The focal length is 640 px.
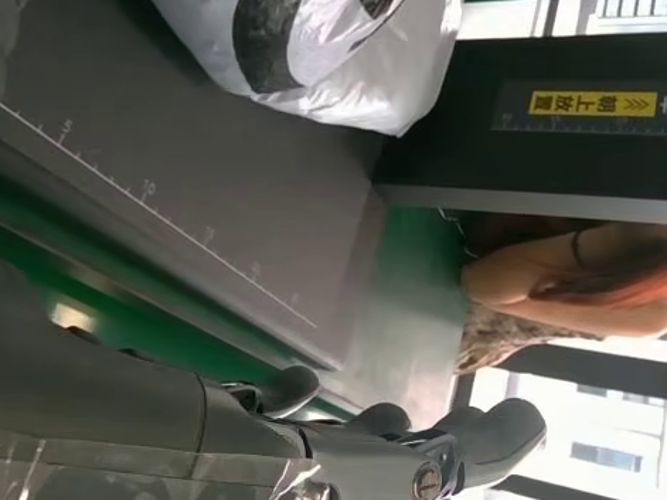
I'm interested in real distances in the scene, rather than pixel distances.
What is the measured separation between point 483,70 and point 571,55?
5.8 cm

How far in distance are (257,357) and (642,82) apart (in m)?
0.281

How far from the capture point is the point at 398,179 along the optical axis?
418mm

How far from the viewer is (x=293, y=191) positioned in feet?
1.141

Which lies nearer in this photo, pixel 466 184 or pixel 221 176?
pixel 221 176

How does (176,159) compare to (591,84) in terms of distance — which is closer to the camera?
(176,159)

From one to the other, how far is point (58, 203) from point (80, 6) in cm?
6.7

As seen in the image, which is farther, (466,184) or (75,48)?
(466,184)

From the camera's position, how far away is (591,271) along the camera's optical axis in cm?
56.5

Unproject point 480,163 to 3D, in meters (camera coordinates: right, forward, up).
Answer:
(0.093, 0.393, 0.055)

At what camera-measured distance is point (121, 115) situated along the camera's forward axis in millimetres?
243

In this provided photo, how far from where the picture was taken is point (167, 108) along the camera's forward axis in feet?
0.860

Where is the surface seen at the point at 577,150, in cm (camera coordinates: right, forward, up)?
(14.5, 36.5, 5.9)

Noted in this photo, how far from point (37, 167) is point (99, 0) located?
62 mm

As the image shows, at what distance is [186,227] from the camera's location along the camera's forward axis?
0.922 ft

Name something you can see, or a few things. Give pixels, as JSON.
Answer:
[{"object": "package", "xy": [323, 7]}]

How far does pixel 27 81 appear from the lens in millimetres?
210

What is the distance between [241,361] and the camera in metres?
0.389
